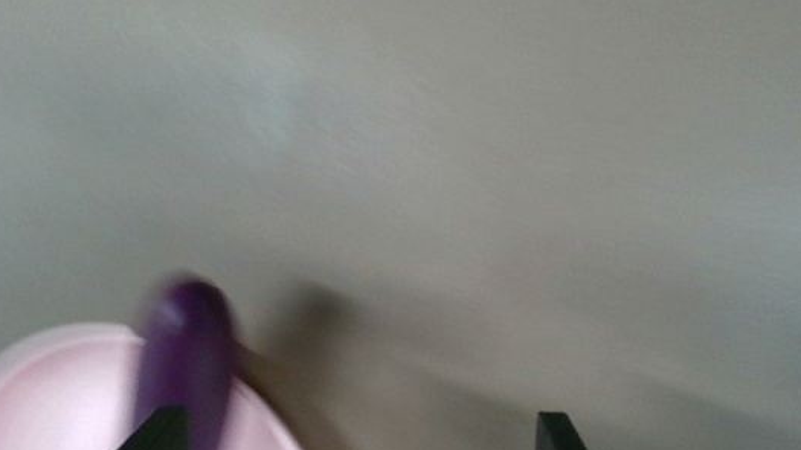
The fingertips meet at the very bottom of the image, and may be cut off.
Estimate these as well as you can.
The axial distance from the jaws to the purple eggplant at x=188, y=382 is 1.2 centimeters.
The fingertips would come level with the pink plate at x=43, y=427 after a forward move of 11.0 centimeters.
The lateral offset of the pink plate at x=43, y=427 from the gripper fingertips is 15.9 centimeters to the left.
